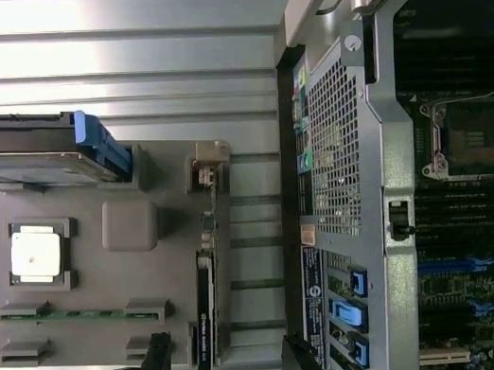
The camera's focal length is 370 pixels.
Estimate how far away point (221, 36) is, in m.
0.349
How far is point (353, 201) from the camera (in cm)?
22.2
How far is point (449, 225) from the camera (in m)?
0.339
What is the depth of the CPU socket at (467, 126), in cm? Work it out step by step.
Physical size ~ 7.5 cm
Endpoints: (467, 97), (469, 180)
Size in the image = sqrt((469 - 467)**2 + (180 - 97)**2) = 83 px
Distance from the camera = focal length * physical size / size in the image = 370 * 7.5 / 83 = 33.4 cm
